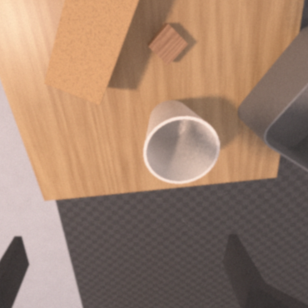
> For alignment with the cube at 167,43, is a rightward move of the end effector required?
yes
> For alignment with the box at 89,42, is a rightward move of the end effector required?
no
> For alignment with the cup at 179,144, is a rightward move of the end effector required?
yes
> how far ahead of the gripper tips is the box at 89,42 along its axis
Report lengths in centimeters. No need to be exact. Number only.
16
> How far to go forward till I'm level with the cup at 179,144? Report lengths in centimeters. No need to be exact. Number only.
22
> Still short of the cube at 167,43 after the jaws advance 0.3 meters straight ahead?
no
